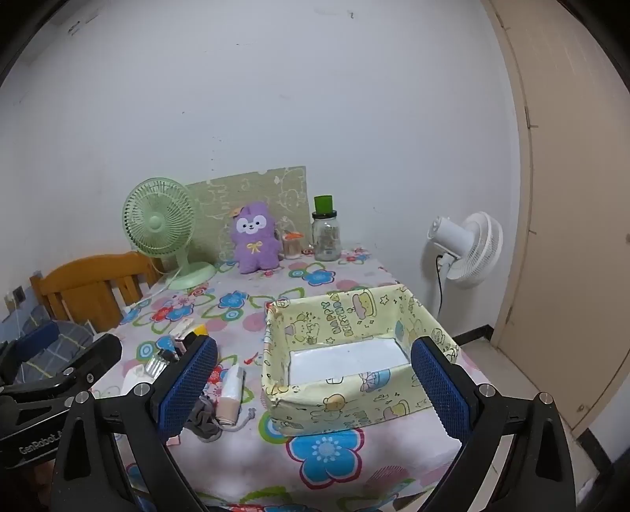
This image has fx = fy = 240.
### position of the purple plush toy wrt camera, x right, y down, z forward, units inches?
(-6.3, -2.3, 26.5)

### Where would the green fan be in the camera's coordinate system (x right, y down, z forward)? Give x, y, z in inches.
(-15.2, -5.7, 19.9)

